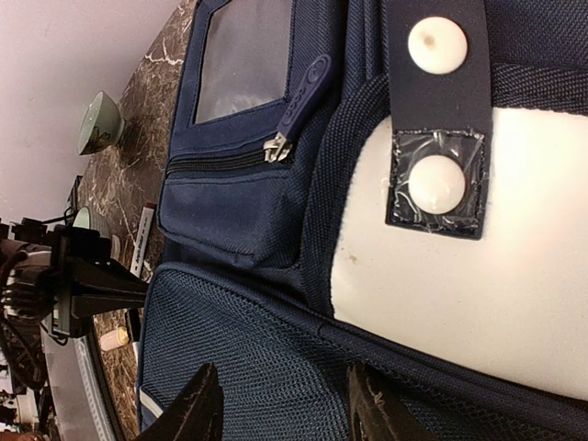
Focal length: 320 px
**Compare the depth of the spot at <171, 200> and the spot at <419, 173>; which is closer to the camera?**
That's the spot at <419, 173>.

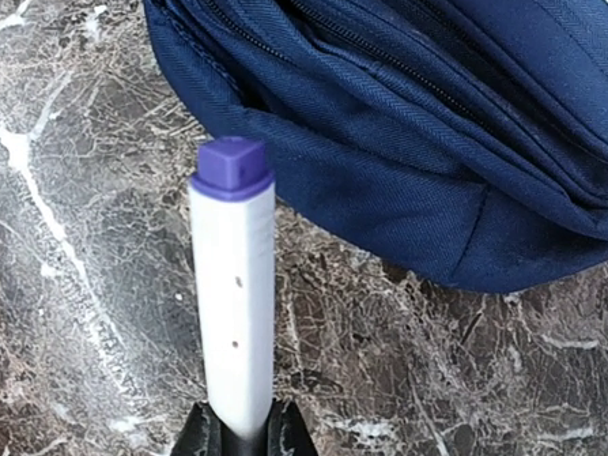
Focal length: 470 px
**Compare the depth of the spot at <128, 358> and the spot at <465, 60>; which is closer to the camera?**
That's the spot at <465, 60>.

